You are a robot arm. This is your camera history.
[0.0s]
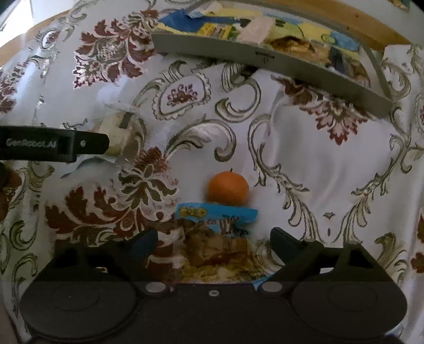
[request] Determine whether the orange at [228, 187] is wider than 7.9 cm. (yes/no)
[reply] no
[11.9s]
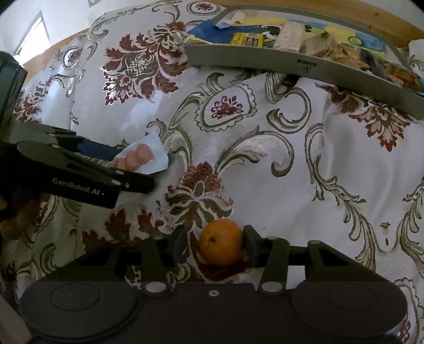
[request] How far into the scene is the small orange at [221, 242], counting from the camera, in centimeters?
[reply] about 12.8 cm
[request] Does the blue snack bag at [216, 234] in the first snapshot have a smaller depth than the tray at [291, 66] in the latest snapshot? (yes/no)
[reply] yes
